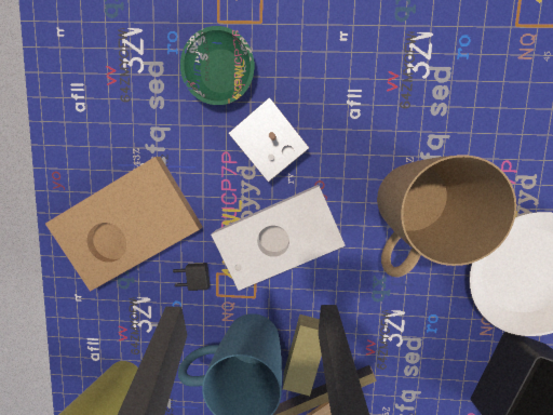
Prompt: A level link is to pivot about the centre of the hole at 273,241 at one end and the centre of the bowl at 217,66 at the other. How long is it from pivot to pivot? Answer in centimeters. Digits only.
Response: 20.6

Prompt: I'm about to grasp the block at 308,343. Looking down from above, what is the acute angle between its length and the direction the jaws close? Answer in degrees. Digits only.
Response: 76

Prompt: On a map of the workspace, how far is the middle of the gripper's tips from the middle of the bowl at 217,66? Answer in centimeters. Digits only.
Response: 19.3

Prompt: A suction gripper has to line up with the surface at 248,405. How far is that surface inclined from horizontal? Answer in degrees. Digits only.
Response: 88

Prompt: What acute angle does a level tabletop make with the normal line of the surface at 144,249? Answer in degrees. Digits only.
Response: 90

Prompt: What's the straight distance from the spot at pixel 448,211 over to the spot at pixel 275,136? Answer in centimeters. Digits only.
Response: 21.8

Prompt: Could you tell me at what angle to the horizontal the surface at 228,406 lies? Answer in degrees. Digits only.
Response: 89

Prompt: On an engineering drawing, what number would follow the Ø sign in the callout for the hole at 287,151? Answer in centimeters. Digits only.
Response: 1.4

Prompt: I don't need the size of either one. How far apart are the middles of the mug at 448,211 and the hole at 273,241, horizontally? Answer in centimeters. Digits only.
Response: 17.3

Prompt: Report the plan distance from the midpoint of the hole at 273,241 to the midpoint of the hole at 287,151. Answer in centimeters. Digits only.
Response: 10.5

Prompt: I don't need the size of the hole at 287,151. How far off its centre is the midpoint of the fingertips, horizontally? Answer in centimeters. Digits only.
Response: 9.1

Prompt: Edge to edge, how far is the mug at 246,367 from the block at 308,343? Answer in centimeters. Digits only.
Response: 1.4

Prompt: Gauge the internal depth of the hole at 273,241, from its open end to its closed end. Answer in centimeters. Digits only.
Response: 2.1

